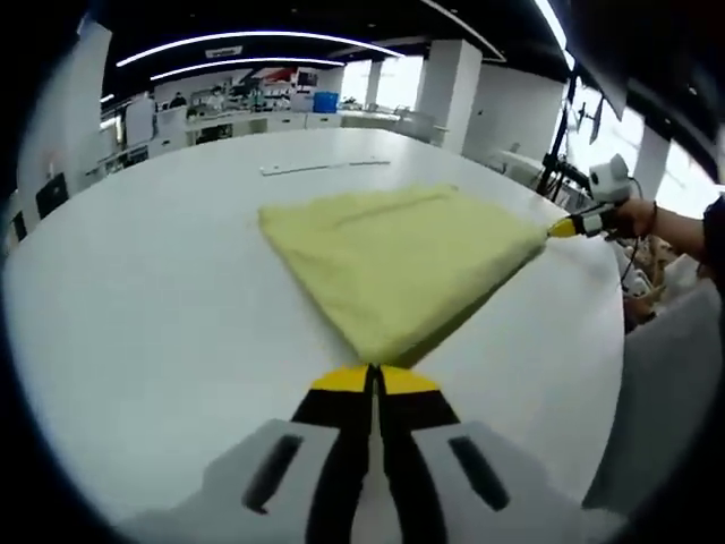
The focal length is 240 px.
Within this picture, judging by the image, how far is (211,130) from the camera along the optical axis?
3.210m

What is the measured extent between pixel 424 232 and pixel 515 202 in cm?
37.5

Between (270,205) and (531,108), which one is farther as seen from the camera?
(531,108)

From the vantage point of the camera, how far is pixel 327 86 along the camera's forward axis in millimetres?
4922

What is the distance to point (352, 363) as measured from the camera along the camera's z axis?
0.136m

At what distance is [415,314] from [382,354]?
4.5cm

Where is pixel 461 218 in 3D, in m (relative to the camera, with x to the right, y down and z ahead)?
(0.125, -0.068, 0.312)

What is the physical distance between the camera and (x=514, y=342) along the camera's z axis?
161 millimetres

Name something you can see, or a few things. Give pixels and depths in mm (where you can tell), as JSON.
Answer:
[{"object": "yellow cloth", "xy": [391, 261], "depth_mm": 213}, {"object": "white table", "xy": [148, 306]}, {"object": "thin pale strip", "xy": [326, 167], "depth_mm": 453}]

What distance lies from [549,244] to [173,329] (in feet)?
1.649

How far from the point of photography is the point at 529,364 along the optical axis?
145 mm

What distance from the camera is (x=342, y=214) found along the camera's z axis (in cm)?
28.0

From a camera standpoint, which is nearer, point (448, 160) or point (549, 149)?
point (448, 160)

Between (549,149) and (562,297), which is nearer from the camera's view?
(562,297)

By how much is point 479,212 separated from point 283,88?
6.117m

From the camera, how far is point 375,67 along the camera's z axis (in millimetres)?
4409

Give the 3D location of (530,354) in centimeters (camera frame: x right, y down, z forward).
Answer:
(12.8, 7.1, 15.3)

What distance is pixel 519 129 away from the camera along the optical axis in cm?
329.2
